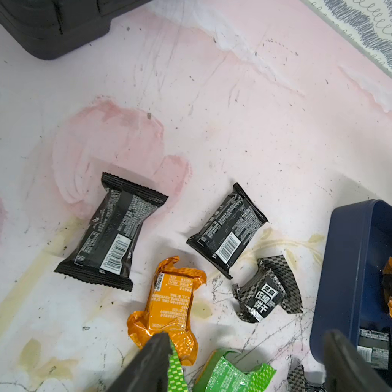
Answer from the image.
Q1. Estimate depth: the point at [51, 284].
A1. 215 millimeters

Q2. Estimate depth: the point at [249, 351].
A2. 246 millimeters

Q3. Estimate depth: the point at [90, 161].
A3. 241 millimeters

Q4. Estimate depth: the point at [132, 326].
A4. 210 millimeters

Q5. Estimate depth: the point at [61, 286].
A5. 216 millimeters

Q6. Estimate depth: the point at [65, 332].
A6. 211 millimeters

